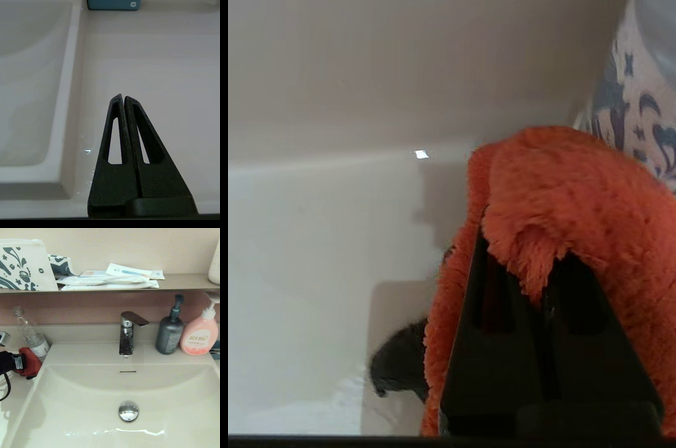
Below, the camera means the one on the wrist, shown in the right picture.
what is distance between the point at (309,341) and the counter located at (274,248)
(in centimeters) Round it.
4
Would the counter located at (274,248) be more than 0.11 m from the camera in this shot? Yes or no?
yes
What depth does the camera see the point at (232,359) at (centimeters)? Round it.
16
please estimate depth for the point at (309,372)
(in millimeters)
161
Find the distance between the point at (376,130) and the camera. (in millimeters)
186
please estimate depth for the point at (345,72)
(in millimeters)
158
